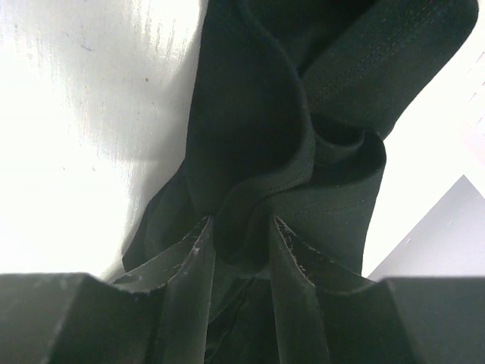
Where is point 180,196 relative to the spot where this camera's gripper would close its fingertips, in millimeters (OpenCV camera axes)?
(-32, -12, 9)

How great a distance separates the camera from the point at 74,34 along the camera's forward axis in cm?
10.1

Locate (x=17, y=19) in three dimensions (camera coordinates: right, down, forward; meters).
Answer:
(-0.071, -0.052, 0.092)

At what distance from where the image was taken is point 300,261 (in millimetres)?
89

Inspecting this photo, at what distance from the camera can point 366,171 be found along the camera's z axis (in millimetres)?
140

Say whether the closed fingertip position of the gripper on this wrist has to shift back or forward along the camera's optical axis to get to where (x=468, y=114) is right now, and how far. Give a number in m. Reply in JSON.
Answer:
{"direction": "forward", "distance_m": 0.035}

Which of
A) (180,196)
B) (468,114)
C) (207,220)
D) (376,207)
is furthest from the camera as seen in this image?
(376,207)

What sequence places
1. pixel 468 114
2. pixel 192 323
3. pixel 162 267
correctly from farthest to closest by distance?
pixel 468 114 > pixel 192 323 > pixel 162 267

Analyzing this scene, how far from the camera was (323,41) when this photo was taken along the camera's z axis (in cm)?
11.6

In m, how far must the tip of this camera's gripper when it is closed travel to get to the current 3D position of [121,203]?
0.066

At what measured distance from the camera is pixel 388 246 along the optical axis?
1.543 feet

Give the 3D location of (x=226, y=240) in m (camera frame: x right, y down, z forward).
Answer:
(-0.008, 0.026, 0.143)

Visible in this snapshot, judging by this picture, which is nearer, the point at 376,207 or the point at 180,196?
the point at 180,196

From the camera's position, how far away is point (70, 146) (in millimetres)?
126

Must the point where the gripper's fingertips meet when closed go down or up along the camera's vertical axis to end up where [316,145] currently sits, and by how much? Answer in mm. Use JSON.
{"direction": "up", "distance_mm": 36}

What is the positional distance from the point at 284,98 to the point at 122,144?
7.6 centimetres

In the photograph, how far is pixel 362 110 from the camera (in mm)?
136

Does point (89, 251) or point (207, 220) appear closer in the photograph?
point (207, 220)

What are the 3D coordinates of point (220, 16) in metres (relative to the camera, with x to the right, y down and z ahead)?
(-0.009, -0.065, 0.112)

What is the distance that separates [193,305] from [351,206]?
0.289ft

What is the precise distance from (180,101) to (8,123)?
0.067 m

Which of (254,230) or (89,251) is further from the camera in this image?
(89,251)

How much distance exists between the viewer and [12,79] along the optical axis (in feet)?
0.333

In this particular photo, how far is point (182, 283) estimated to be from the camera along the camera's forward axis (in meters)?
0.086

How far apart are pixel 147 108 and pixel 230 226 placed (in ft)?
0.216

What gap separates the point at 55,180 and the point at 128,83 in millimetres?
57
